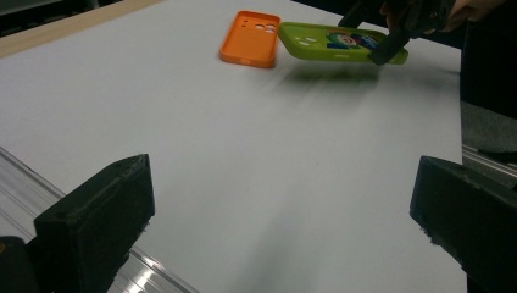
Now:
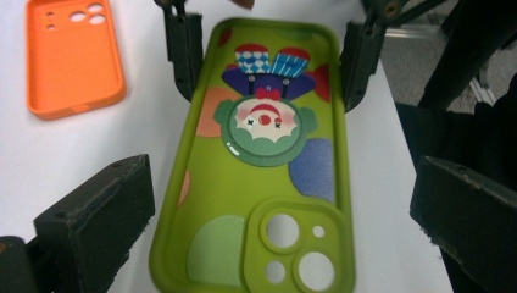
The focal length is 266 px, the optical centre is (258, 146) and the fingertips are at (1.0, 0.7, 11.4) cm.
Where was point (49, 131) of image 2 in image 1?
[224, 65]
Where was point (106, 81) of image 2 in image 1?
[264, 54]
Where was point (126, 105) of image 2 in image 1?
[270, 70]
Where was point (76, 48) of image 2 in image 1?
[253, 38]
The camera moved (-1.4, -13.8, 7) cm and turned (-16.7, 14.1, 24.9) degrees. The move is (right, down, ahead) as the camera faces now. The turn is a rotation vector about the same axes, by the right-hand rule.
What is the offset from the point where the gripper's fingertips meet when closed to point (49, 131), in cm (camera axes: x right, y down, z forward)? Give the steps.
Same point in image 1: (224, 65)
Lens distortion: small
With the camera's turn undone = (224, 65) rotated by (16.7, -14.1, -24.9) degrees = (86, 4)
Parallax in y = 4 − 131 = -127 px
Pixels from centre = 4 − 146 = -142 px
Depth = (focal length × move down − pixels from centre × move ahead) ÷ parallax = (266 × (-13.8) − (-142) × 7) ÷ (-127) = (-3670.8 − (-994)) ÷ (-127) = -2676.8 ÷ (-127) = 21.1 cm
Right of the camera ≈ -16.8 cm
Down from the camera ≈ -1.2 cm
Offset = (right, down, depth) − fingertips = (-16.8, -1.2, 21.1) − (1.0, 0.7, 11.4) = (-17.8, -1.9, 9.7) cm
Between the fingers? no
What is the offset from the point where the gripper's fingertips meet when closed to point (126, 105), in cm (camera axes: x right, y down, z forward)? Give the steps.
Same point in image 1: (270, 70)
Lens distortion: small
With the camera's turn undone = (270, 70) rotated by (16.7, -14.1, -24.9) degrees = (144, -9)
Parallax in y = -9 − 105 = -114 px
Pixels from centre = -9 − 146 = -155 px
Depth = (focal length × move down − pixels from centre × move ahead) ÷ parallax = (266 × (-13.8) − (-155) × 7) ÷ (-114) = (-3670.8 − (-1085)) ÷ (-114) = -2585.8 ÷ (-114) = 22.7 cm
Right of the camera = (x − centre x) × depth ÷ focal length = (126 − 258) × 22.7 ÷ 266 = -11.3 cm
Down from the camera = (y − centre y) × depth ÷ focal length = (105 − 146) × 22.7 ÷ 266 = -3.5 cm
Offset = (right, down, depth) − fingertips = (-11.3, -3.5, 22.7) − (1.0, 0.7, 11.4) = (-12.3, -4.2, 11.3) cm
Between the fingers? no
